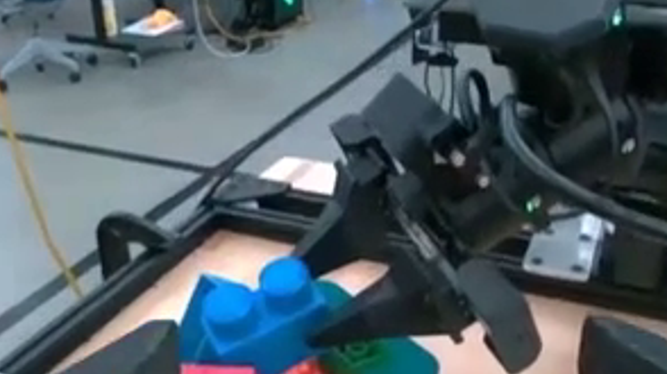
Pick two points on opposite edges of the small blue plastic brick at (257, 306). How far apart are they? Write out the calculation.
True span ≈ 5.5 cm
Edge pixels: (241, 363), (270, 263)
Span in pixels = √((270 - 241)² + (363 - 263)²) = 104 px
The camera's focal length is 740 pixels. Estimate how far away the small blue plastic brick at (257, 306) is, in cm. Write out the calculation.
Depth = focal length × true span / span in pixels = 740 × 5.5 / 104 = 39.1 cm
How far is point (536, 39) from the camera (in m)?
0.317
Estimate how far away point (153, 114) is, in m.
3.585
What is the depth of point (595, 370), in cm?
10.2
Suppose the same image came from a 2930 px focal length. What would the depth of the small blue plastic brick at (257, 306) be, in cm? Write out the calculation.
Depth = focal length × true span / span in pixels = 2930 × 5.5 / 104 = 155.0 cm
